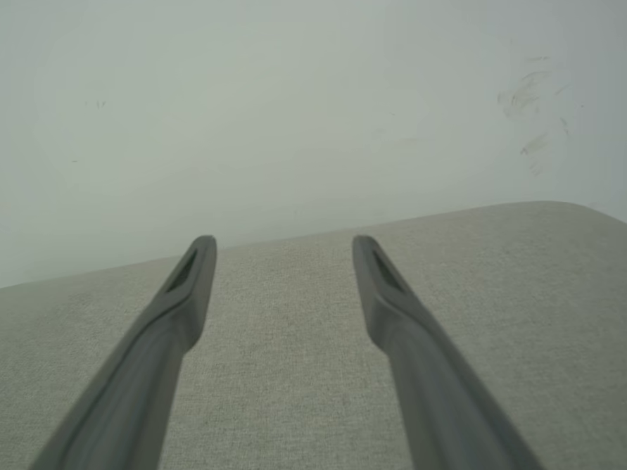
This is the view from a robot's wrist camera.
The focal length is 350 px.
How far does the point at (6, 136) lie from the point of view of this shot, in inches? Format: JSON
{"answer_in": 24.4}
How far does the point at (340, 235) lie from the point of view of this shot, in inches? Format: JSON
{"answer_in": 19.8}
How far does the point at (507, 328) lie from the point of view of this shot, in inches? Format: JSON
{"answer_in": 11.5}
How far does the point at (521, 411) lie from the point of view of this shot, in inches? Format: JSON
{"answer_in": 9.2}
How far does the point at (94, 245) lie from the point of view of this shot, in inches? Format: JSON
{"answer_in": 28.6}
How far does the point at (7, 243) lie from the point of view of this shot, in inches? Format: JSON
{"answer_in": 28.7}
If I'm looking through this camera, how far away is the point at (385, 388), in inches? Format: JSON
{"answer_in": 10.2}
